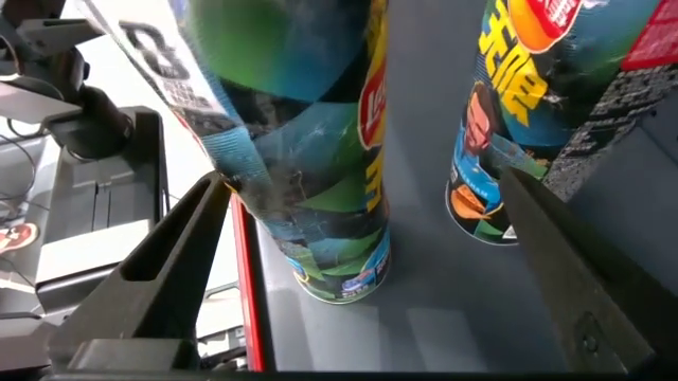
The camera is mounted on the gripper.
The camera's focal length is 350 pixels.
- What depth does the camera see the surface at <441, 291> at?
1) 0.402 meters
2) 0.214 meters
3) 0.756 meters
4) 0.114 meters
- 2
- What depth does the camera see the surface at <337, 256> at?
1) 0.153 meters
2) 0.089 meters
- 1
- What depth does the camera see the surface at <448, 104> at?
1) 0.514 meters
2) 0.288 meters
- 2
